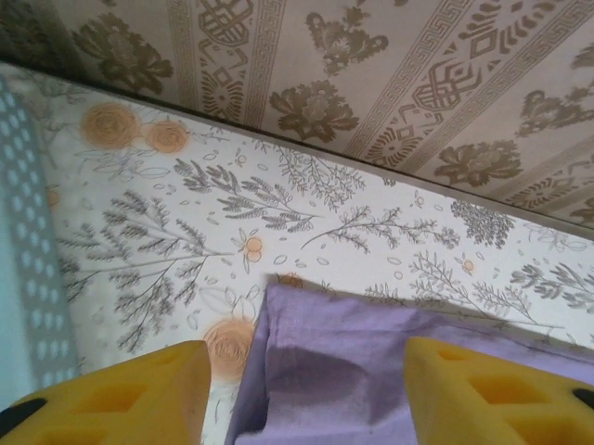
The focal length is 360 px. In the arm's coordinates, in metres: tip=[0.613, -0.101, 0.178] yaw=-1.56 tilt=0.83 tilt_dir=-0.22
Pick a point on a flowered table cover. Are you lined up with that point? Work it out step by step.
Flowered table cover: at (182, 213)
Spot straight below the gripper: (250, 356)
Offset right in the picture ≈ -0.051 m
Offset up in the picture ≈ 0.095 m
Picture right, in the arm's axes = (cos(yaw), sin(yaw)) = (cos(-1.56), sin(-1.56)) = (0.011, -1.000)
Picture up, in the arm's axes = (-sin(yaw), cos(yaw)) = (1.000, 0.011)
Move = offset right × picture right + offset up × picture up = -0.051 × (0.011, -1.000) + 0.095 × (1.000, 0.011) = (0.094, 0.052) m
Goal = tip + move = (0.613, -0.101) + (0.094, 0.052) = (0.707, -0.049) m
Length of the move = √(0.094² + 0.052²) = 0.107 m
Lined up (within 0.02 m)? 0.107 ≥ 0.02, so no
